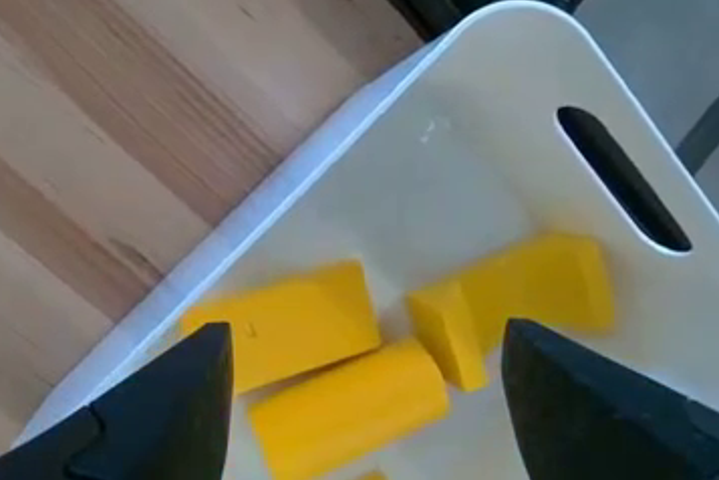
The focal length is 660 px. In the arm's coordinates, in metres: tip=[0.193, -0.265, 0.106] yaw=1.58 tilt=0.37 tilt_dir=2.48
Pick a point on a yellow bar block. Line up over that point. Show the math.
Yellow bar block: at (303, 321)
Where the gripper would land: (263, 267)
Offset right in the image ≈ 0.012 m
Offset up in the image ≈ -0.017 m
Image right, in the arm's axes = (cos(yaw), sin(yaw)) = (cos(1.58), sin(1.58)) = (-0.009, 1.000)
Image up, in the arm's axes = (-sin(yaw), cos(yaw)) = (-1.000, -0.009)
Move = offset right * image right + offset up * image up = 0.012 * (-0.009, 1.000) + (-0.017) * (-1.000, -0.009) = (0.017, 0.012) m
Target = tip + move = (0.193, -0.265) + (0.017, 0.012) = (0.210, -0.253) m
Distance to move = sqrt(0.017^2 + 0.012^2) = 0.021 m
Already lined up (within 0.02 m)? 0.021 >= 0.02, so no
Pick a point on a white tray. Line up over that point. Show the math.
White tray: at (442, 170)
Where the gripper would land: (263, 267)
Offset right in the image ≈ 0.064 m
Offset up in the image ≈ 0.033 m
Image right, in the arm's axes = (cos(yaw), sin(yaw)) = (cos(1.58), sin(1.58)) = (-0.009, 1.000)
Image up, in the arm's axes = (-sin(yaw), cos(yaw)) = (-1.000, -0.009)
Move = offset right * image right + offset up * image up = 0.064 * (-0.009, 1.000) + 0.033 * (-1.000, -0.009) = (-0.034, 0.064) m
Target = tip + move = (0.193, -0.265) + (-0.034, 0.064) = (0.159, -0.201) m
Distance to move = sqrt((-0.034)^2 + 0.064^2) = 0.072 m
Already lined up (within 0.02 m)? 0.072 >= 0.02, so no
